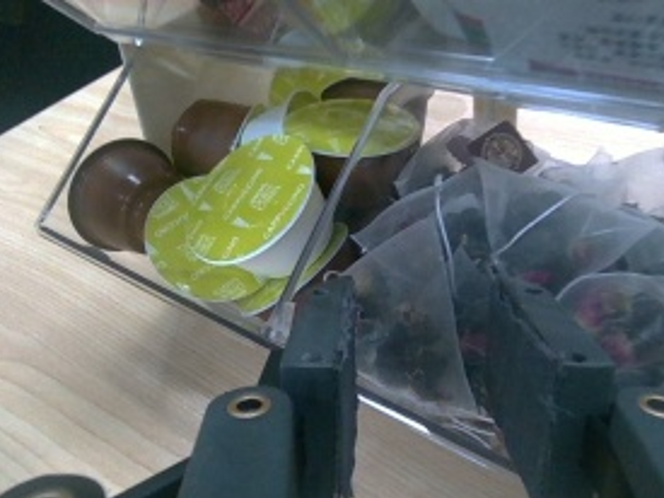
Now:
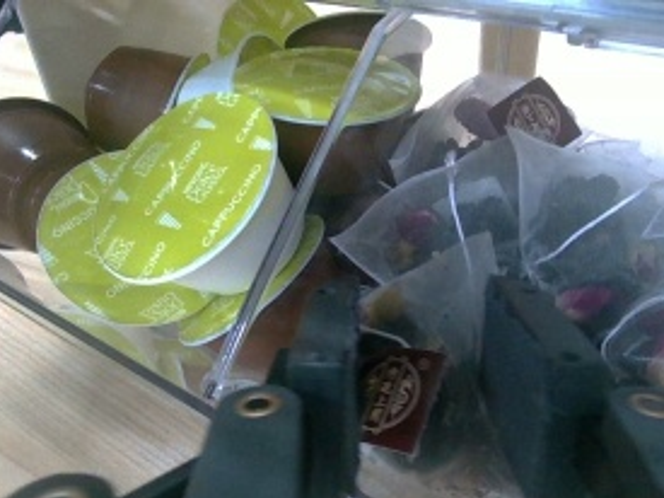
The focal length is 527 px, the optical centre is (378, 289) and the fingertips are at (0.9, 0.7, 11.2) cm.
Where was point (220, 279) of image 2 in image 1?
[274, 262]
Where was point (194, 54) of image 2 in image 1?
[253, 104]
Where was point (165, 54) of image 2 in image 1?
[231, 104]
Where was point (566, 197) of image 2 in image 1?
[523, 207]
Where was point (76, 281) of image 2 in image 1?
[170, 268]
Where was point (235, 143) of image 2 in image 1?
[286, 170]
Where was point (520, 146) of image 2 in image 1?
[485, 172]
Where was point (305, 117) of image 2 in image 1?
[334, 151]
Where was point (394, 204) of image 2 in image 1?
[399, 212]
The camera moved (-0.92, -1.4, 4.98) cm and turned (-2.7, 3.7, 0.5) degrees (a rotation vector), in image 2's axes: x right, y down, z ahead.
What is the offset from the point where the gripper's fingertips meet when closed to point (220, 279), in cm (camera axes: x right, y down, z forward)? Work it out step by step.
Match in image 1: (274, 262)
Lens distortion: small
Corrected for the turn = (274, 262) rotated by (2.7, -3.7, -0.5) degrees = (237, 237)
Shift in y = 237 - 279 = -42 px
Pixels from centre = 237 - 289 = -52 px
Depth = (focal length × move down - pixels from centre × move ahead) / shift = (527 × (-1.4) - (-52) × 4.98) / (-42) = (-737.8 - (-258.96)) / (-42) = -478.84 / (-42) = 11.4 cm
Right of the camera = (x - centre x) × depth / focal length = (220 - 378) × 11.4 / 527 = -3.4 cm
Down from the camera = (y - centre y) × depth / focal length = (279 - 289) × 11.4 / 527 = -0.2 cm
Offset = (right, down, depth) - fingertips = (-3.4, -0.2, 11.4) - (0.9, 0.7, 11.2) = (-4.3, -0.9, 0.2) cm
If I closed now, would that point be between the fingertips? maybe
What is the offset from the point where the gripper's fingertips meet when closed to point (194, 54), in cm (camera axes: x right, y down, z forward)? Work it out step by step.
Match in image 1: (253, 104)
Lens distortion: small
Corrected for the turn = (253, 104) rotated by (2.7, -3.7, -0.5) degrees = (212, 73)
Shift in y = 73 - 54 = 19 px
Pixels from centre = 73 - 289 = -216 px
Depth = (focal length × move down - pixels from centre × move ahead) / shift = (527 × (-1.4) - (-216) × 4.98) / 19 = (-737.8 - (-1075.68)) / 19 = 337.88 / 19 = 17.8 cm
Right of the camera = (x - centre x) × depth / focal length = (194 - 378) × 17.8 / 527 = -6.2 cm
Down from the camera = (y - centre y) × depth / focal length = (54 - 289) × 17.8 / 527 = -7.9 cm
Offset = (right, down, depth) - fingertips = (-6.2, -7.9, 17.8) - (0.9, 0.7, 11.2) = (-7.1, -8.6, 6.6) cm
If I closed now, would that point be between the fingertips? no
